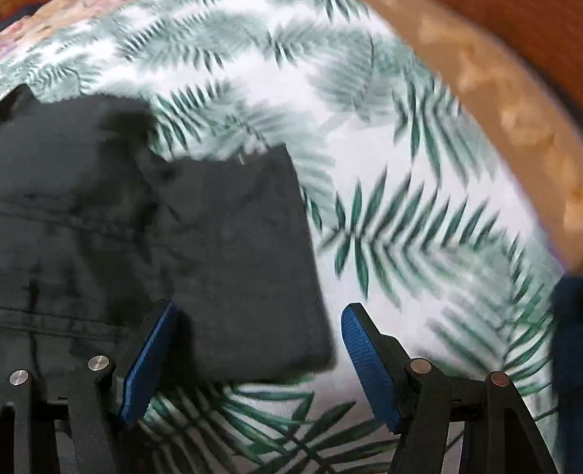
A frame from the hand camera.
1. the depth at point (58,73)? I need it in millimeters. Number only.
268
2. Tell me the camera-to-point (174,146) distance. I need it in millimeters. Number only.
187
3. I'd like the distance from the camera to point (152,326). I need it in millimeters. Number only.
92
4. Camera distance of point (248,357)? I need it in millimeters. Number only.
122
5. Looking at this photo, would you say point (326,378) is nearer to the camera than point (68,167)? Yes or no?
Yes.
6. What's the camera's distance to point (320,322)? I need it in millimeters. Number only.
131
